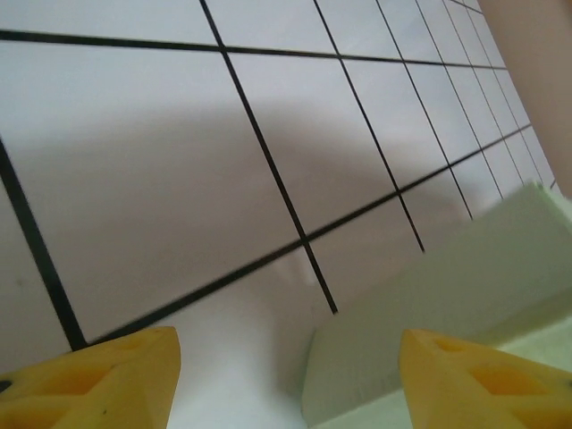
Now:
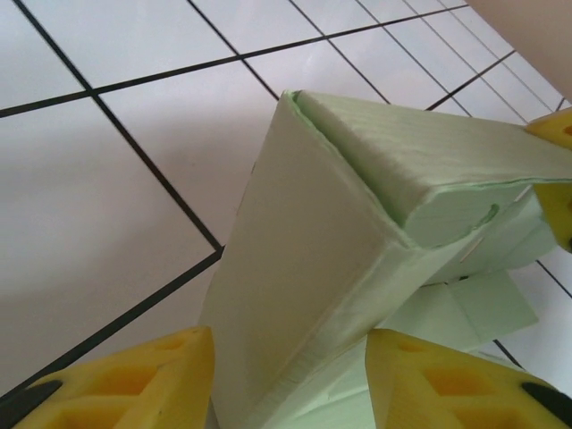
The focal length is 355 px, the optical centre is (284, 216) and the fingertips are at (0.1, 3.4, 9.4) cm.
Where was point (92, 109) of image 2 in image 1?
[224, 74]
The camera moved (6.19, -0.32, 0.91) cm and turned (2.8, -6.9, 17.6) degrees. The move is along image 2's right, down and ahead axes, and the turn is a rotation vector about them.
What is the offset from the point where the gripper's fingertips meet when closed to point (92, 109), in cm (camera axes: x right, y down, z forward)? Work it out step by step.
In image 1: (224, 74)
Lens distortion: small
With the camera's turn undone = (224, 74) rotated by (-2.8, 6.9, -17.6) degrees = (231, 113)
Shift in x = 231 - 92 = 139 px
Pixels from centre = 231 - 284 = -53 px
Depth = (focal length × move right - pixels from centre × move ahead) / shift = (355 × 6.19 - (-53) × 0.91) / 139 = (2197.45 - (-48.23)) / 139 = 2245.68 / 139 = 16.2 cm
Right of the camera = (x - centre x) × depth / focal length = (92 - 284) × 16.2 / 355 = -8.8 cm
Down from the camera = (y - centre y) × depth / focal length = (109 - 216) × 16.2 / 355 = -4.9 cm
From the fingertips = (right, down, depth) - fingertips = (-8.8, -4.9, 16.2) - (0.1, 3.4, 9.4) = (-8.9, -8.3, 6.8) cm
Between the fingers? no
